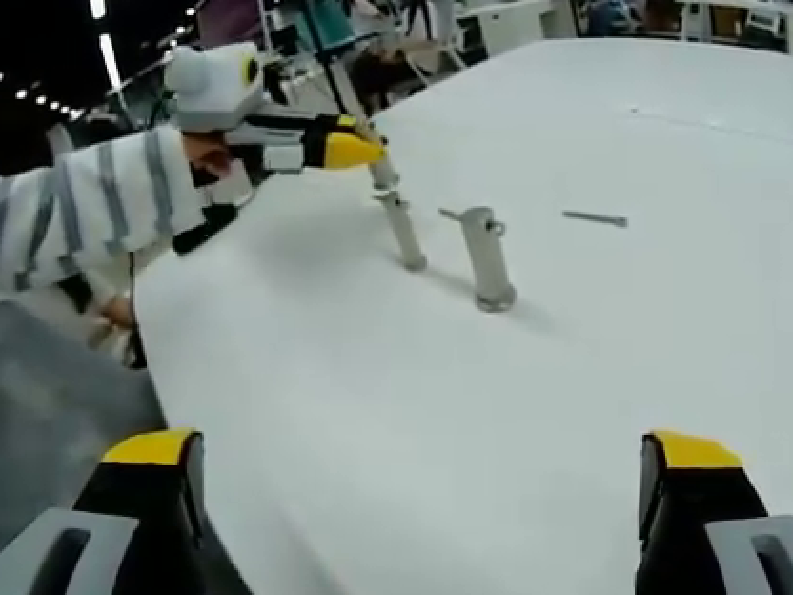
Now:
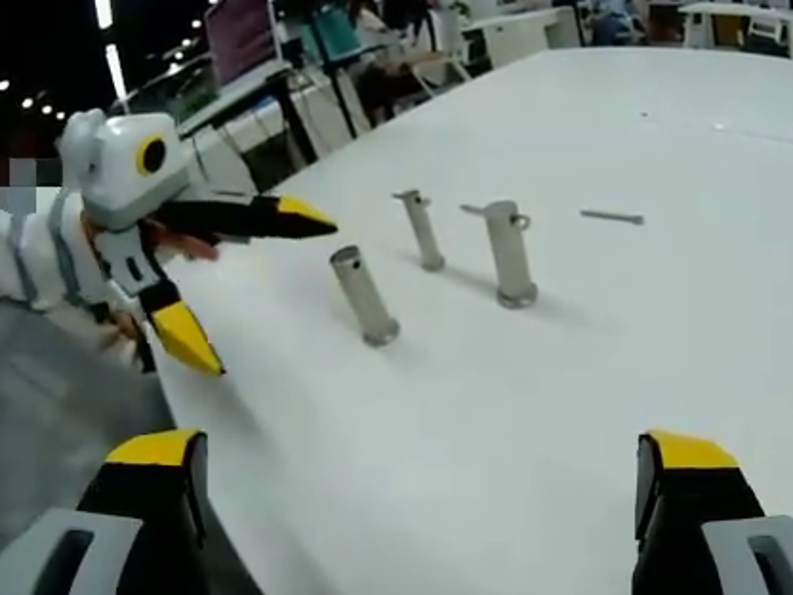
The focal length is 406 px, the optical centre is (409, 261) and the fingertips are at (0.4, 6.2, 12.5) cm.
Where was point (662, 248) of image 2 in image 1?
[647, 251]
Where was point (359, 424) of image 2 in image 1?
[341, 426]
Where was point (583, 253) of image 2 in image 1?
[566, 255]
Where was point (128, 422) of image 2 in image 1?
[121, 419]
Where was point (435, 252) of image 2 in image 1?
[416, 252]
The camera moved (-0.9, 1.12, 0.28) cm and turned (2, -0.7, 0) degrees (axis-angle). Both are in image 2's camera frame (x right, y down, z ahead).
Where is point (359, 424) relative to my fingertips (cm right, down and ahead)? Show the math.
Match in image 1: (341, 426)
Lens distortion: too large to triangulate
Depth by eye ≈ 20.9 cm
Right of the camera ≈ -2.7 cm
Down from the camera ≈ 8.9 cm
Offset = (right, down, depth) − fingertips = (-2.7, 8.9, 20.9) − (0.4, 6.2, 12.5) = (-3.1, 2.7, 8.4) cm
Between the fingers? no
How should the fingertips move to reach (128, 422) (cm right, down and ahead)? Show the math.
Match in image 1: (121, 419)
Lens distortion: too large to triangulate
Depth by eye ≈ 24.0 cm
Right of the camera ≈ -21.7 cm
Down from the camera ≈ 12.4 cm
Offset = (right, down, depth) − fingertips = (-21.7, 12.4, 24.0) − (0.4, 6.2, 12.5) = (-22.1, 6.2, 11.5) cm
Between the fingers? no
